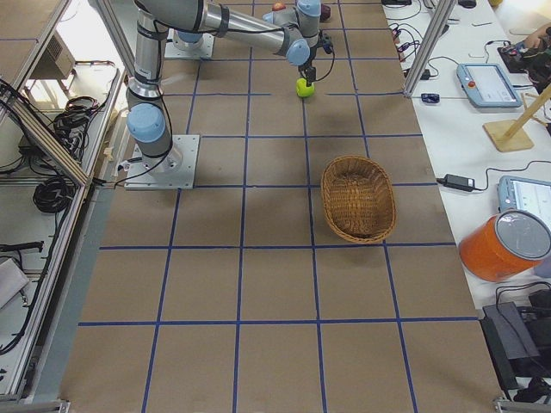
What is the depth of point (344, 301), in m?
0.975
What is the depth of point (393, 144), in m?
1.276
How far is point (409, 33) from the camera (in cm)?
175.4
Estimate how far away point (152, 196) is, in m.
1.162
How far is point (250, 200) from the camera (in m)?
1.154
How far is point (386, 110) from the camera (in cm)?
136.9
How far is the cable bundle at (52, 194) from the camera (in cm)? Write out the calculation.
Edges: (33, 194), (71, 194)
Real span ≈ 24.1 cm
Span in pixels = 71 - 33 = 38 px
Focal length ≈ 320 px
Depth = focal length * real span / span in pixels = 320 * 24.1 / 38 = 202.9 cm
